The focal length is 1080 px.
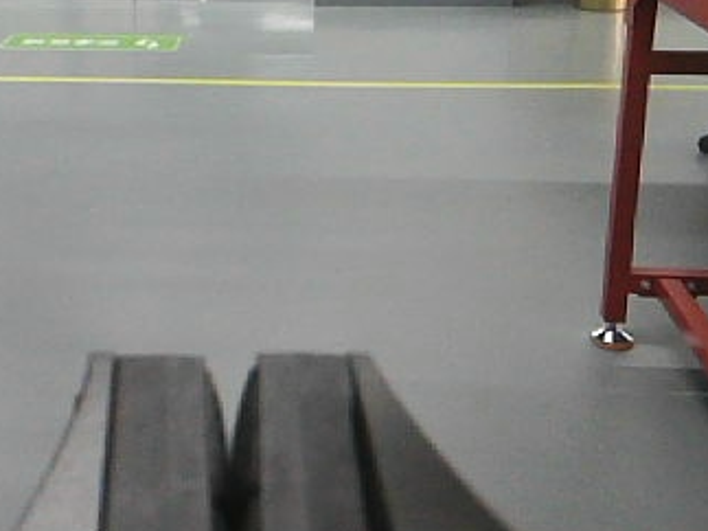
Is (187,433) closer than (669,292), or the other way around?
(187,433)

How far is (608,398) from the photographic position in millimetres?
1949

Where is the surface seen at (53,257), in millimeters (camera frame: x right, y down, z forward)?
(-665, -13, 2360)

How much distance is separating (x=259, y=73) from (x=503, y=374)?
209.7 centimetres

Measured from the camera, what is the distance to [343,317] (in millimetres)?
2168

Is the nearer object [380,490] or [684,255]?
[380,490]

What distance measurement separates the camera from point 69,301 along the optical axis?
2.17 metres

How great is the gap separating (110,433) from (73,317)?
208.9 cm

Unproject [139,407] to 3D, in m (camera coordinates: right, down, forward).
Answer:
(-0.020, 0.014, 0.104)

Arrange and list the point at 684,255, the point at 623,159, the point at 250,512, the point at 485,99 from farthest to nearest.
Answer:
the point at 485,99 > the point at 684,255 > the point at 623,159 > the point at 250,512

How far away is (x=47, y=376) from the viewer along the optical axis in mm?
1918

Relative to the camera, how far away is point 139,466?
0.10m

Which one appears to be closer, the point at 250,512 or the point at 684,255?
the point at 250,512

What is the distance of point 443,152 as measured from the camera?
307.0 centimetres

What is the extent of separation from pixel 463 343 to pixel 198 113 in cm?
157.8

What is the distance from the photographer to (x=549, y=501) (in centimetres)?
168.6

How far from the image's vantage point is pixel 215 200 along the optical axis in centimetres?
269.4

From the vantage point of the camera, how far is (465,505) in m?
0.09

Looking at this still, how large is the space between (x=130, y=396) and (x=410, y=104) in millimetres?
3420

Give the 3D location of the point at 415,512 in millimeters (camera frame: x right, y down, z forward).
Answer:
(5, 19, 91)

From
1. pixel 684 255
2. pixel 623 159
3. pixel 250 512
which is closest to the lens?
pixel 250 512

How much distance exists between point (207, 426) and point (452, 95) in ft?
11.63

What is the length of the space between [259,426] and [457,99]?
349.4 cm
